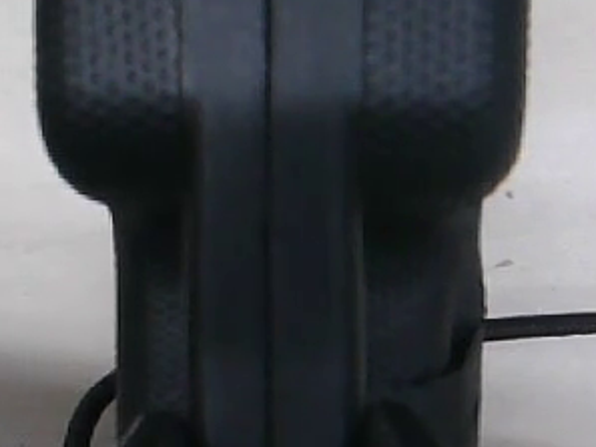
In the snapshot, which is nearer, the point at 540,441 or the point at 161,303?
the point at 161,303

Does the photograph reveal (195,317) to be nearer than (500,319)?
Yes

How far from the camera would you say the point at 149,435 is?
106 millimetres

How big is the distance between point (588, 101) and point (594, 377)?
0.09 m

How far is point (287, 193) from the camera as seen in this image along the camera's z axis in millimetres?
106

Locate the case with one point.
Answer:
(289, 111)

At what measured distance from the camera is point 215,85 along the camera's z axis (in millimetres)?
106

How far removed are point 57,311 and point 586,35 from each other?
0.19 metres

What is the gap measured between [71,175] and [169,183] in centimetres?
1.2

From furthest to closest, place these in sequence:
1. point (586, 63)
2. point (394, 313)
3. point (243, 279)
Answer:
point (586, 63) → point (394, 313) → point (243, 279)

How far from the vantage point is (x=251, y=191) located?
0.11m

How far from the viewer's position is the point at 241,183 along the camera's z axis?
0.11 meters

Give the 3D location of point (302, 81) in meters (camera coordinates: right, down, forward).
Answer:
(0.000, -0.015, 0.106)

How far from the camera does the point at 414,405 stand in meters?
0.13

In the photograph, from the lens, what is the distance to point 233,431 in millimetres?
106

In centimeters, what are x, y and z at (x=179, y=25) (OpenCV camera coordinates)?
(-1.3, -2.1, 10.7)

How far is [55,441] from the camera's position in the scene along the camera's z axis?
0.33 m

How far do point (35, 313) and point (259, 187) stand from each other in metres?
0.24
